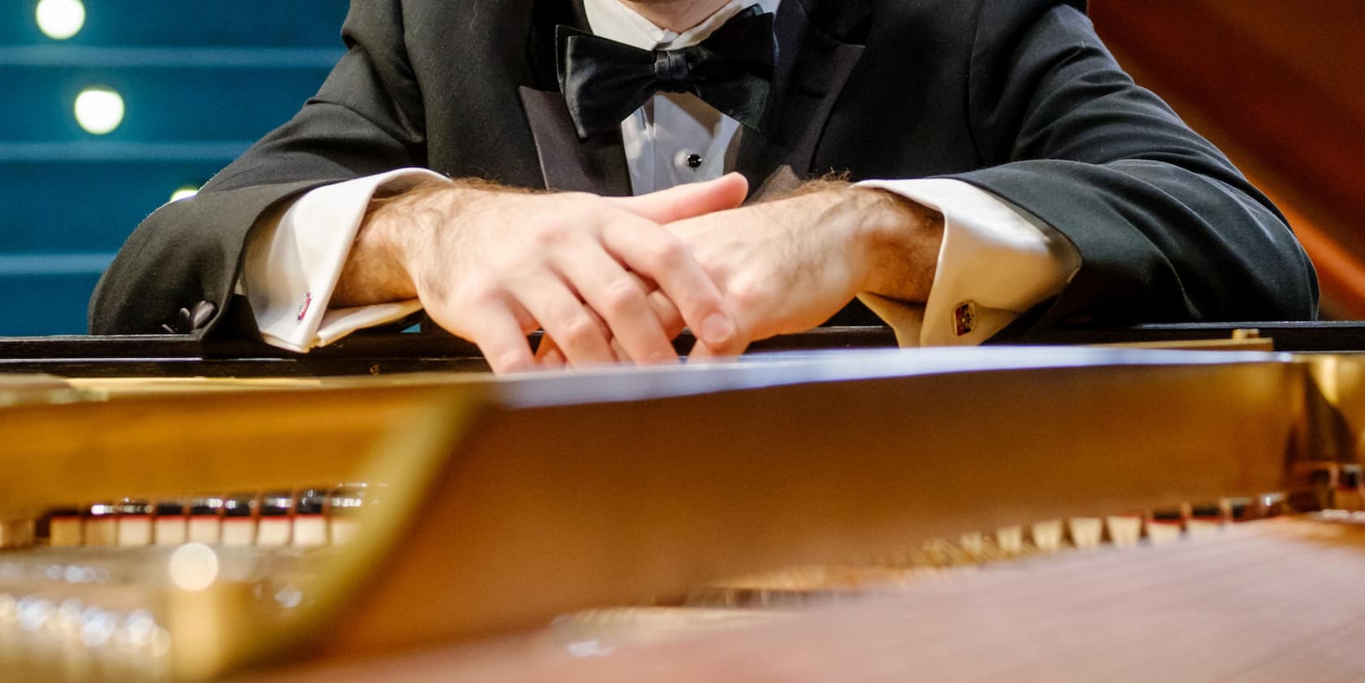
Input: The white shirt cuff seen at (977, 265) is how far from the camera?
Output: Around 78.6 centimeters.
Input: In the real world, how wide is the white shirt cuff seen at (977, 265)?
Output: About 8.2 centimeters across.
